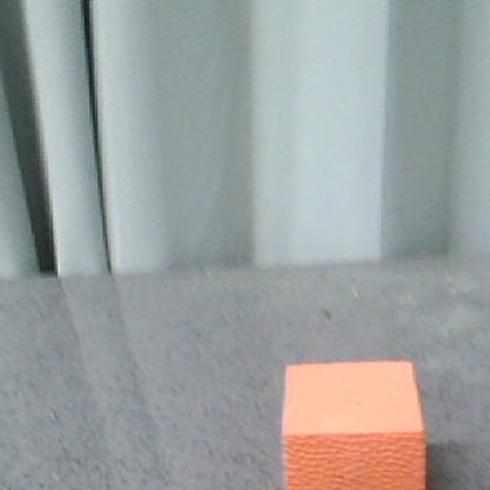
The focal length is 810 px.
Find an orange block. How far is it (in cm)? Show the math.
Position in the image: (355, 439)
Edge pixels: (283, 452), (424, 452)
Size in pixels = 424 − 283 = 141 px
Real size ≈ 5.9 cm
Distance = focal length × real size / size in pixels = 810 × 5.9 / 141 = 33.9 cm
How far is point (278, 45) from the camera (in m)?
0.630
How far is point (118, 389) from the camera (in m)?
0.523
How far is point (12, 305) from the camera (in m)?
0.674
